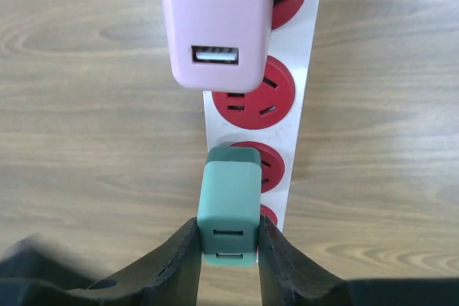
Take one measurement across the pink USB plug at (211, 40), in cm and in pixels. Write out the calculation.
Real span: about 2.8 cm
Edges: (168, 40), (269, 40)
Apparent span = 269 - 168 = 101 px
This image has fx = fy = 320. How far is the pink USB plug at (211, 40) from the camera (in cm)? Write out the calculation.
Depth = focal length * real span / apparent span = 320 * 2.8 / 101 = 8.9 cm
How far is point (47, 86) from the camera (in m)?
0.32
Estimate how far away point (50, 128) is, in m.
0.35
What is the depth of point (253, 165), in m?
0.15
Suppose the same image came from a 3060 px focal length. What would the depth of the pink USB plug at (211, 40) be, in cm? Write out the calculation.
Depth = focal length * real span / apparent span = 3060 * 2.8 / 101 = 84.8 cm
